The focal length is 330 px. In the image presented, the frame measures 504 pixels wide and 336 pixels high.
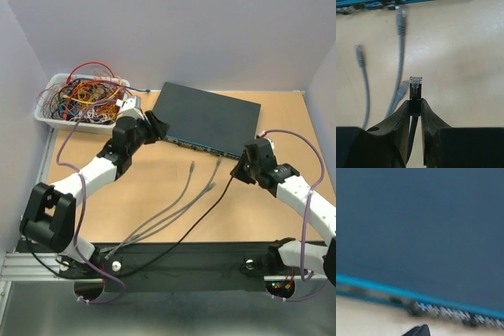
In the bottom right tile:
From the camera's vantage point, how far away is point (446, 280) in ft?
1.090

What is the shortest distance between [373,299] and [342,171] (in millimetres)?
121

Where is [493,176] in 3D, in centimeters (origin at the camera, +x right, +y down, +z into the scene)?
(9.3, -9.6, 42.7)

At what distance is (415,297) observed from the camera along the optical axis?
0.312 meters

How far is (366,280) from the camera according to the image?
30.0 cm

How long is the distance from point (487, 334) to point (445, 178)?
7.24 inches

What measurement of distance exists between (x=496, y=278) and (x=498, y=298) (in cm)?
2.3

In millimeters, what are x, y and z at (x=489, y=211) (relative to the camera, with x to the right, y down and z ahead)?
(82, -48, 398)

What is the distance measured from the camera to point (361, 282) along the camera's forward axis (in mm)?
296

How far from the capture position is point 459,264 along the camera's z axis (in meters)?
0.347

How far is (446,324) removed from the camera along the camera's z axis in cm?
36.1

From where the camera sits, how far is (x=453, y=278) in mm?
337

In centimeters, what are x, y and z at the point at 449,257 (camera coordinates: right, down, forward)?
(3.0, 0.6, 34.4)

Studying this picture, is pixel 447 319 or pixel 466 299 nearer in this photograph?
pixel 466 299

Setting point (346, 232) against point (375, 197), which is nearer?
point (346, 232)

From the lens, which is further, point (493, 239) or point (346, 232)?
point (493, 239)

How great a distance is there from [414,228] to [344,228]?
2.61 inches

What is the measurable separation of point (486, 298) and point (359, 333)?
129 millimetres

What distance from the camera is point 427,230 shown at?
34.8 centimetres

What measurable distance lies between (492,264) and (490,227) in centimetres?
4.8

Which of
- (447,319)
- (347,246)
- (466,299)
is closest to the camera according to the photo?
(347,246)

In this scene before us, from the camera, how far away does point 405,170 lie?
369mm

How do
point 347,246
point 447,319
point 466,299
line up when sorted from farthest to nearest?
point 447,319, point 466,299, point 347,246
